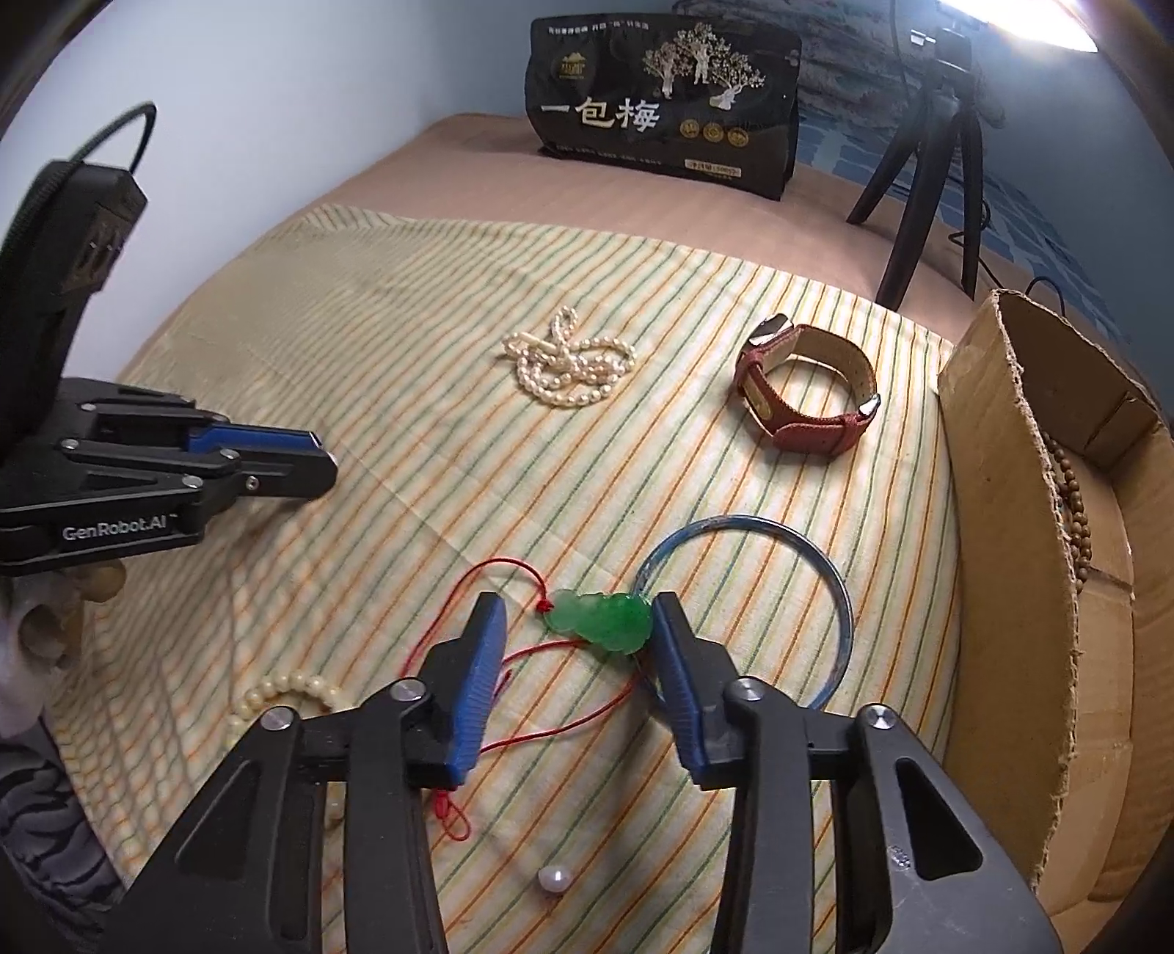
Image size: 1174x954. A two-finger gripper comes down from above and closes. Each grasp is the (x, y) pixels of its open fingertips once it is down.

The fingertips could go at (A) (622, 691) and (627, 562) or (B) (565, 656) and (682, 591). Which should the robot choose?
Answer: A

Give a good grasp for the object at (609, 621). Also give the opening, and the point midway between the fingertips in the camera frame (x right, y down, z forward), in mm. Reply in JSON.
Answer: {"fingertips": [[594, 721], [631, 531]], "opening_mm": 56, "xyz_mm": [10, 37, 120]}

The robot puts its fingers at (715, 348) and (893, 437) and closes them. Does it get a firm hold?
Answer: Yes

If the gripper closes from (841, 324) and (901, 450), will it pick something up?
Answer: No

